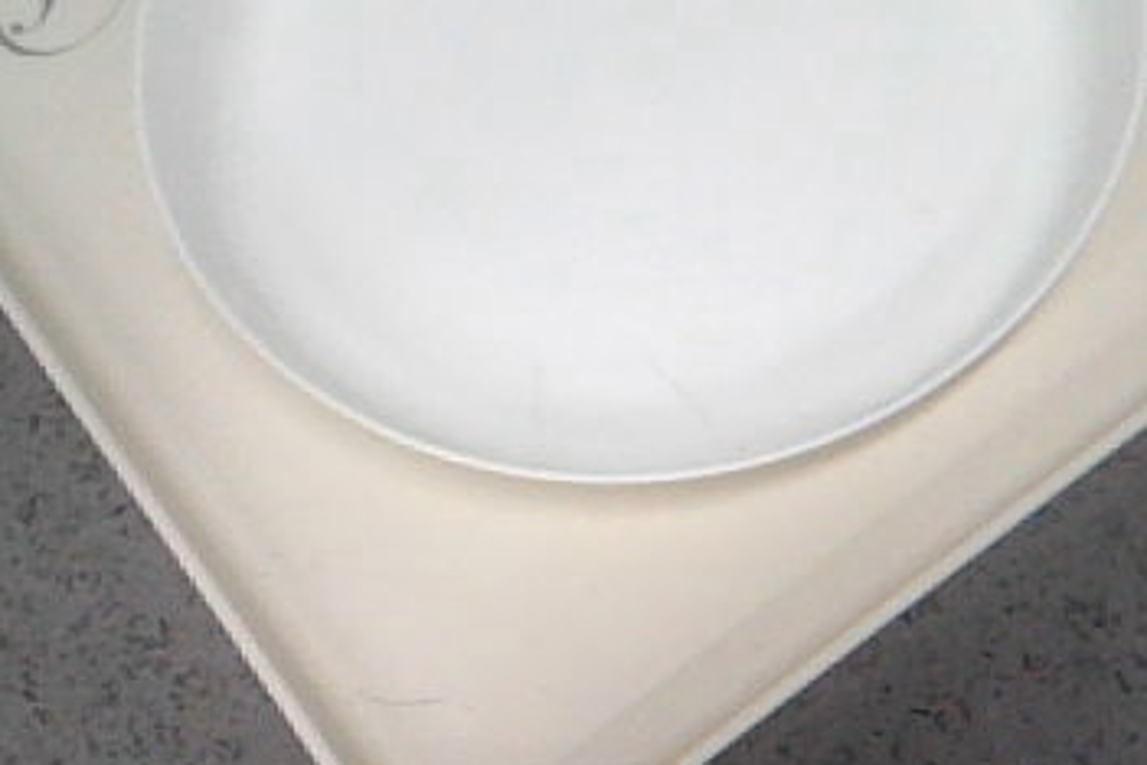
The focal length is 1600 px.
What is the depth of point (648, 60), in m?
0.32
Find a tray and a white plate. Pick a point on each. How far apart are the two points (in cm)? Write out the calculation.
Tray: at (504, 655), depth ≈ 28.0 cm
White plate: at (586, 187), depth ≈ 30.8 cm
Offset in the image plane ≈ 9.0 cm
Depth offset = 30.8 - 28.0 = 2.8 cm
Straight-line distance = √(offset in the image plane² + depth offset²) = √(9.0² + 2.8²) = 9.4 cm
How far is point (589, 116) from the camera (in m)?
0.31
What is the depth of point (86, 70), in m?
0.33
